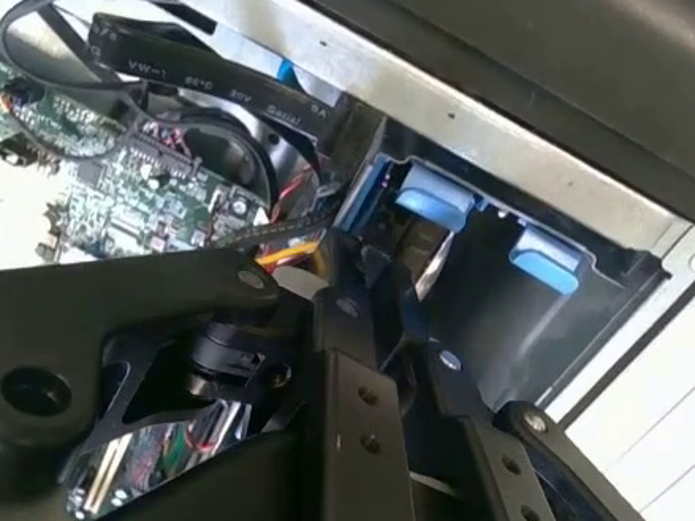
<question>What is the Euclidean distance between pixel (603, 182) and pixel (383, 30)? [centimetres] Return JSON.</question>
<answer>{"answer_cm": 5.3}</answer>
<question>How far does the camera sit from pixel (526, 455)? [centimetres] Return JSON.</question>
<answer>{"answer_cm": 9.8}</answer>
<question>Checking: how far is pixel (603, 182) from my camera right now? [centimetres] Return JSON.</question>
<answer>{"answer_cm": 12.7}</answer>
